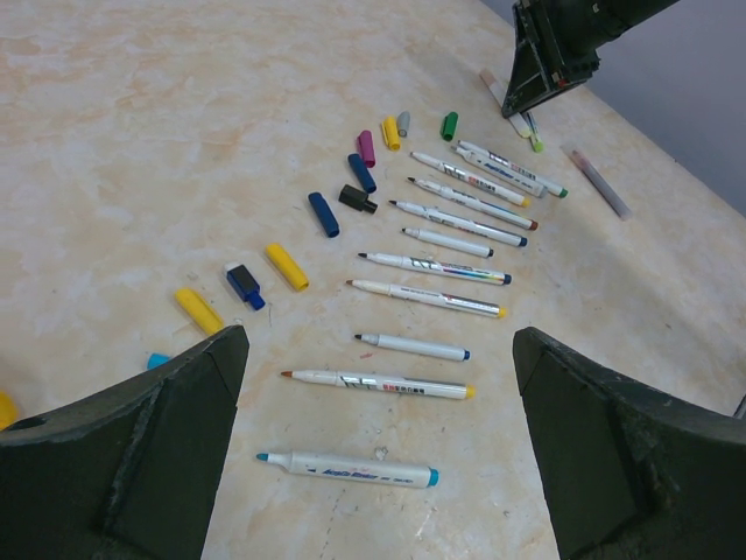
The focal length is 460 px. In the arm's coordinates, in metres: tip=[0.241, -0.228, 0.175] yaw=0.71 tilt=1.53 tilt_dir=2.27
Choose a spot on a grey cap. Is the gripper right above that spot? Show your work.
Grey cap: pixel (402, 121)
Spot straight below the gripper: (318, 467)
Error right in the picture ≈ 0.056 m
Error up in the picture ≈ 0.350 m
Picture right, in the arm's axes = (cos(yaw), sin(yaw)) = (cos(0.71), sin(0.71)) = (0.758, 0.652)
Picture up, in the arm's axes = (-sin(yaw), cos(yaw)) = (-0.652, 0.758)
Move = error right × picture right + error up × picture up = 0.056 × (0.758, 0.652) + 0.350 × (-0.652, 0.758) = (-0.186, 0.302) m
Goal = tip + move = (0.241, -0.228) + (-0.186, 0.302) = (0.055, 0.074) m
Distance to move = √((-0.186)² + 0.302²) = 0.355 m
Lined up (within 0.02 m)? 0.355 ≥ 0.02, so no
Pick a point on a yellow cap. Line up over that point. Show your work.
Yellow cap: pixel (278, 256)
Spot straight below the gripper: (318, 467)
Error right in the picture ≈ -0.045 m
Error up in the picture ≈ 0.146 m
Picture right, in the arm's axes = (cos(yaw), sin(yaw)) = (cos(0.71), sin(0.71)) = (0.758, 0.652)
Picture up, in the arm's axes = (-sin(yaw), cos(yaw)) = (-0.652, 0.758)
Move = error right × picture right + error up × picture up = -0.045 × (0.758, 0.652) + 0.146 × (-0.652, 0.758) = (-0.129, 0.081) m
Goal = tip + move = (0.241, -0.228) + (-0.129, 0.081) = (0.112, -0.147) m
Distance to move = √((-0.129)² + 0.081²) = 0.152 m
Lined up before moving (within 0.02 m)? 0.152 ≥ 0.02, so no
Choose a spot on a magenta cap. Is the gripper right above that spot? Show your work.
Magenta cap: pixel (366, 139)
Spot straight below the gripper: (318, 467)
Error right in the picture ≈ 0.017 m
Error up in the picture ≈ 0.304 m
Picture right, in the arm's axes = (cos(yaw), sin(yaw)) = (cos(0.71), sin(0.71)) = (0.758, 0.652)
Picture up, in the arm's axes = (-sin(yaw), cos(yaw)) = (-0.652, 0.758)
Move = error right × picture right + error up × picture up = 0.017 × (0.758, 0.652) + 0.304 × (-0.652, 0.758) = (-0.185, 0.242) m
Goal = tip + move = (0.241, -0.228) + (-0.185, 0.242) = (0.056, 0.014) m
Distance to move = √((-0.185)² + 0.242²) = 0.305 m
Lined up (within 0.02 m)? 0.305 ≥ 0.02, so no
